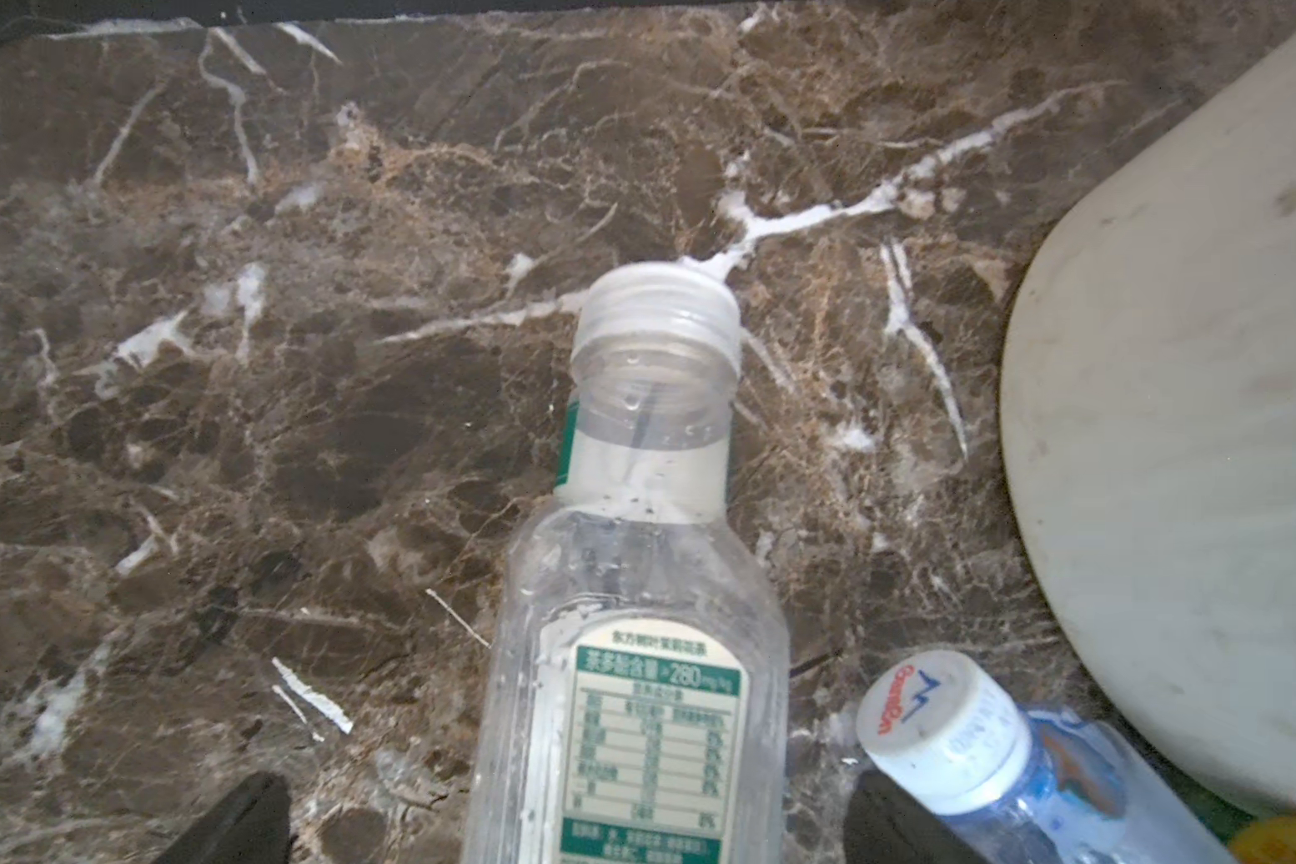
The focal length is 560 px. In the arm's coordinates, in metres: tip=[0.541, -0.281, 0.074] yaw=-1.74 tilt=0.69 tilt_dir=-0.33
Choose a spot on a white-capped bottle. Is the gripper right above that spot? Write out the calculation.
White-capped bottle: pixel (624, 827)
Going straight down, the gripper lands at: (560, 811)
Gap right in the image ≈ 0.009 m
Gap up in the image ≈ -0.001 m
Image right, in the arm's axes = (cos(yaw), sin(yaw)) = (cos(-1.74), sin(-1.74)) = (-0.168, -0.986)
Image up, in the arm's axes = (-sin(yaw), cos(yaw)) = (0.986, -0.168)
Move = gap right × image right + gap up × image up = 0.009 × (-0.168, -0.986) + (-0.001) × (0.986, -0.168) = (-0.002, -0.009) m
Target = tip + move = (0.541, -0.281) + (-0.002, -0.009) = (0.539, -0.290) m
Distance to move = √((-0.002)² + (-0.009)²) = 0.009 m
Lined up (within 0.02 m)? 0.009 < 0.02, so yes
